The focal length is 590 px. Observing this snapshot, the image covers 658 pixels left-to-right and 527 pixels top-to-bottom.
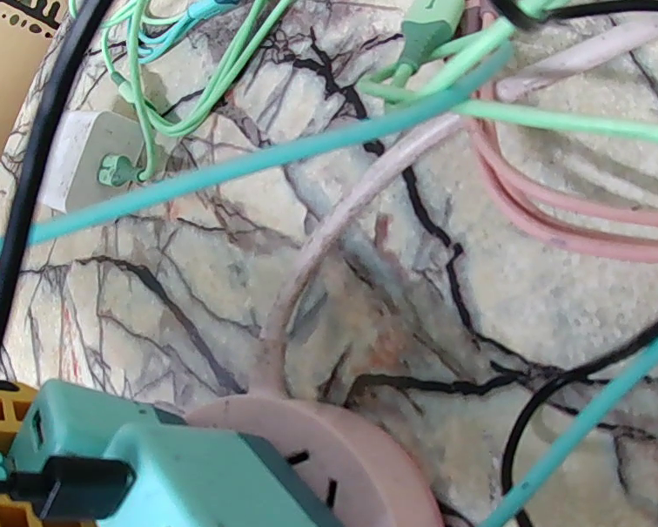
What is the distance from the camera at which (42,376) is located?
29.8 cm

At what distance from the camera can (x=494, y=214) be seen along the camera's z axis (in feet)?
0.511

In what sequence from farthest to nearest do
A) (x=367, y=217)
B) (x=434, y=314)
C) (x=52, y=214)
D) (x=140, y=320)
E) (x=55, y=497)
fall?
(x=52, y=214) → (x=140, y=320) → (x=367, y=217) → (x=434, y=314) → (x=55, y=497)

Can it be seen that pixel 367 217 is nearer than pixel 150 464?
No

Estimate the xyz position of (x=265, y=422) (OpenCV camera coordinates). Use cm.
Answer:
(-1.6, 4.1, 14.7)

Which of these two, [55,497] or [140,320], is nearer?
[55,497]

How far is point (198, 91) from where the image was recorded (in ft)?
0.854

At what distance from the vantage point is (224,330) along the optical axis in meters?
0.211

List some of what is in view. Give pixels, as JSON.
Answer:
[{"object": "black cable", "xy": [47, 482]}]

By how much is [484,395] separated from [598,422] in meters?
0.033

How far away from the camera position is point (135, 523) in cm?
9.9

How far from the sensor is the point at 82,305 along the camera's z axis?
0.926 feet

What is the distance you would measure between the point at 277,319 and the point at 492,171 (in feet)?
0.279

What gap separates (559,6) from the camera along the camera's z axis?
15.0 centimetres

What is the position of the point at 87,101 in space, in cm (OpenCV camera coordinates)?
(-15.2, -10.8, 34.3)

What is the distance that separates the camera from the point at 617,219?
5.27 inches

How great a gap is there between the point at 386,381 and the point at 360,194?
0.058 metres

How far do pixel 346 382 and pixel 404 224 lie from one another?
50 millimetres
